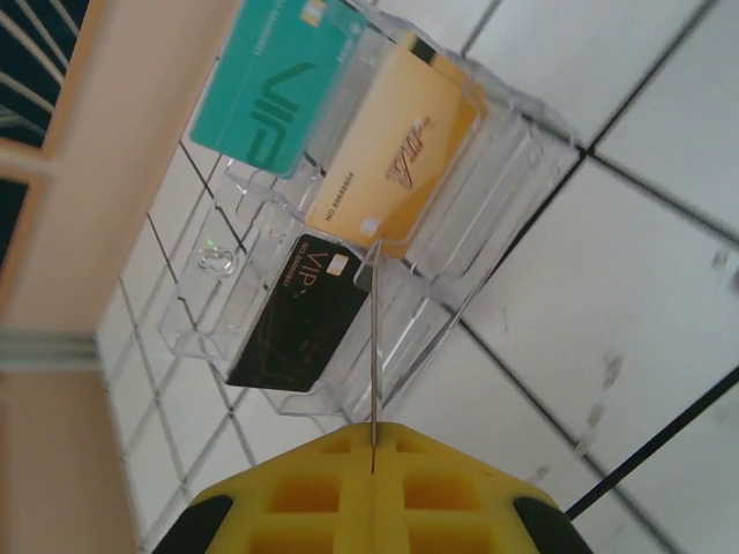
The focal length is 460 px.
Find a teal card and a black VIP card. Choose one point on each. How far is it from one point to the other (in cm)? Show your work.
Teal card: at (289, 49), depth ≈ 20.4 cm
Black VIP card: at (312, 308), depth ≈ 23.5 cm
Difference across the image ≈ 11.9 cm
Depth difference = 23.5 - 20.4 = 3.1 cm
Distance = √(difference across the image² + depth difference²) = √(11.9² + 3.1²) = 12.3 cm
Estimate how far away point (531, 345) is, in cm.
21.1
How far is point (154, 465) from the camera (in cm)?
45.1
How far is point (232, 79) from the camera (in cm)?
20.1
